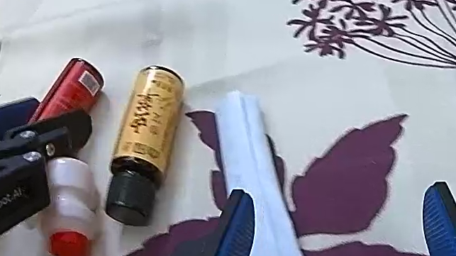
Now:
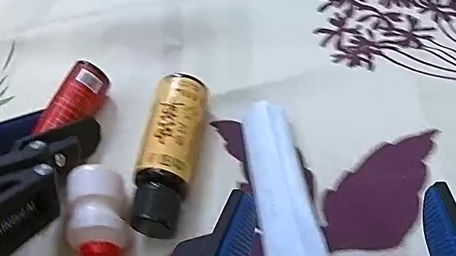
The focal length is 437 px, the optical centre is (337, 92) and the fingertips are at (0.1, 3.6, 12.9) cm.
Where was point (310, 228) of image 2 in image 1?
[279, 213]
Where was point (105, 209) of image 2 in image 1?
[74, 200]
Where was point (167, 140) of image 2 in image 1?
[141, 129]
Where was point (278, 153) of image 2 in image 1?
[249, 141]
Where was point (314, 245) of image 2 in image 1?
[283, 230]
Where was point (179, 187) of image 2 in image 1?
[154, 176]
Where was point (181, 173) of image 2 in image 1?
[155, 161]
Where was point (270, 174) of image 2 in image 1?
[241, 161]
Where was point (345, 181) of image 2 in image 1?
[313, 166]
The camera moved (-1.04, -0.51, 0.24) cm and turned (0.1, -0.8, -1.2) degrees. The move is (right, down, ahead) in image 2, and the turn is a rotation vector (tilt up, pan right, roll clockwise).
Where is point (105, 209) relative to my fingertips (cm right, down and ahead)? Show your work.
Match in image 1: (74, 200)
Lens distortion: too large to triangulate
Estimated depth ≈ 14.5 cm
Right of the camera ≈ -8.9 cm
Down from the camera ≈ 4.5 cm
From the fingertips = (right, down, depth) − fingertips = (-8.9, 4.5, 14.5) − (0.1, 3.6, 12.9) = (-9.0, 0.9, 1.6) cm
Between the fingers? no
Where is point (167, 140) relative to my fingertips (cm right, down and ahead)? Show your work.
Match in image 1: (141, 129)
Lens distortion: too large to triangulate
Estimated depth ≈ 16.5 cm
Right of the camera ≈ -6.8 cm
Down from the camera ≈ 1.9 cm
From the fingertips = (right, down, depth) − fingertips = (-6.8, 1.9, 16.5) − (0.1, 3.6, 12.9) = (-6.9, -1.7, 3.6) cm
Between the fingers? no
